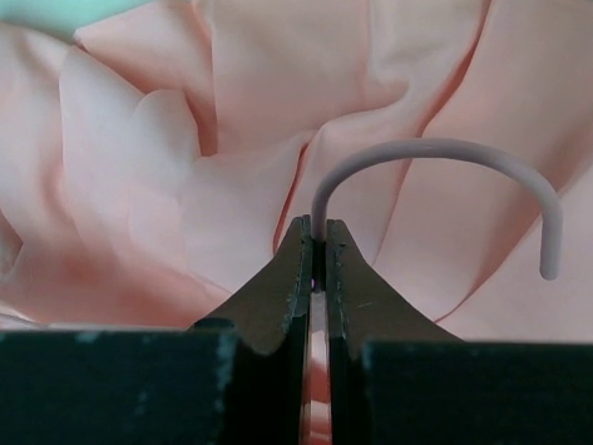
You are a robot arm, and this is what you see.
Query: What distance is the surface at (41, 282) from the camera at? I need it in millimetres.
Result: Around 344 millimetres.
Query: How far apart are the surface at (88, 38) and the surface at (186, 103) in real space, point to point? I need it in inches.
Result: Around 3.4 inches.
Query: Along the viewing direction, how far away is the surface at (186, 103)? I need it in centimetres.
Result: Around 28.0 centimetres.
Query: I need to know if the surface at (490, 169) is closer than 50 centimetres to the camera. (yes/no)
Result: Yes.
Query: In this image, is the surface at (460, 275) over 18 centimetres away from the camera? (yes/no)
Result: Yes.
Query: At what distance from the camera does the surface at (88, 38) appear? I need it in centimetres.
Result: Around 30.8 centimetres.
